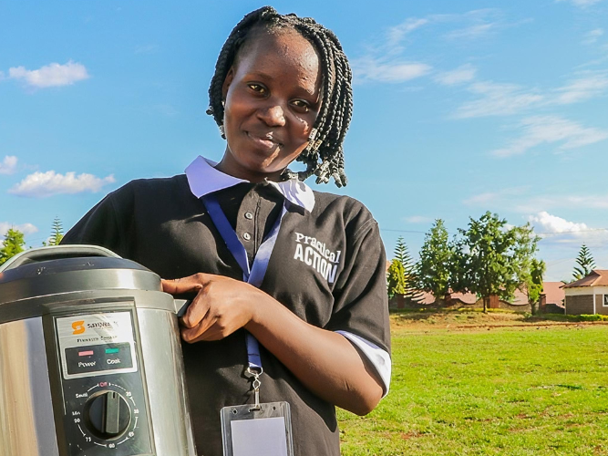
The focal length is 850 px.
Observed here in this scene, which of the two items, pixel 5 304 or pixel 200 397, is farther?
pixel 200 397

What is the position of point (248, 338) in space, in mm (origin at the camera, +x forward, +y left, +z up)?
(1433, 94, -187)

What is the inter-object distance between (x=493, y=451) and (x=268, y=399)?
263 inches

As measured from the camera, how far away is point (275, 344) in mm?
1384

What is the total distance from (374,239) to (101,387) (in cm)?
73

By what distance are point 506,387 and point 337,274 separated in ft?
35.8

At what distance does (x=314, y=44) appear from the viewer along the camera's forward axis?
5.29 ft

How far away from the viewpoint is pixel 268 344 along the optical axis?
4.55 feet

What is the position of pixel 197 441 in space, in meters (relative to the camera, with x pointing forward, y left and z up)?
(1.46, 0.18, -0.37)

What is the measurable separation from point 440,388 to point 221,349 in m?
10.9

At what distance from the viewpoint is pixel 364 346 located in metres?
1.55

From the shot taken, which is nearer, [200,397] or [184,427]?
[184,427]

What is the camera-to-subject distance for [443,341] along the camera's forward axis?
72.2 feet

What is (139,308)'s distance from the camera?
1166mm

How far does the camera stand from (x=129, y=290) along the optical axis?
1.16m

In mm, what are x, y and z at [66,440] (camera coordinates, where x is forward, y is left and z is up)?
(1099, 312, -278)

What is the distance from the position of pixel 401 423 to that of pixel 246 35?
7.88m

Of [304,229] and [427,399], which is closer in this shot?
[304,229]

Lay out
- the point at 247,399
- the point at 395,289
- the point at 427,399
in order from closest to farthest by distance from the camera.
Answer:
the point at 247,399 < the point at 427,399 < the point at 395,289

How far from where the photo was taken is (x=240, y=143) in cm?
159

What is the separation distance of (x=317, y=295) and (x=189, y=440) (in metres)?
0.42

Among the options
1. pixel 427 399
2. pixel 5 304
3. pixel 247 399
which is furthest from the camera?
pixel 427 399

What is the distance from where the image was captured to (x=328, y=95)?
64.6 inches
